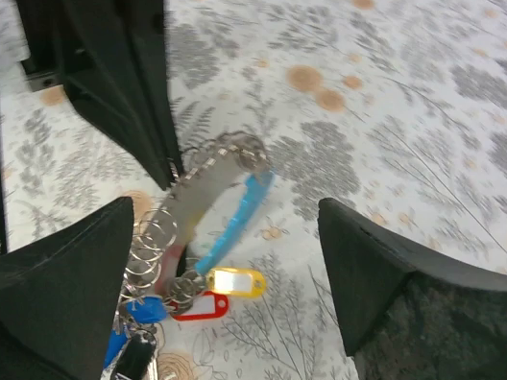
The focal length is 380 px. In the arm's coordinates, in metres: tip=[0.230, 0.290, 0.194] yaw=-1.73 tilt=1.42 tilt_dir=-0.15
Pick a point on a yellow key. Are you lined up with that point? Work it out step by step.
Yellow key: pixel (225, 280)
Going straight down, the gripper lands at: (234, 300)
Error right in the image ~ -0.007 m
Error up in the image ~ 0.013 m
Image right, in the arm's axes = (cos(yaw), sin(yaw)) = (cos(-1.73), sin(-1.73)) = (-0.159, -0.987)
Image up, in the arm's axes = (-sin(yaw), cos(yaw)) = (0.987, -0.159)
Move = error right * image right + error up * image up = -0.007 * (-0.159, -0.987) + 0.013 * (0.987, -0.159) = (0.014, 0.005) m
New position = tip + move = (0.230, 0.290) + (0.014, 0.005) = (0.244, 0.295) m
Length of the move = sqrt(0.014**2 + 0.005**2) = 0.015 m
Lined up (within 0.02 m)? 0.015 < 0.02, so yes
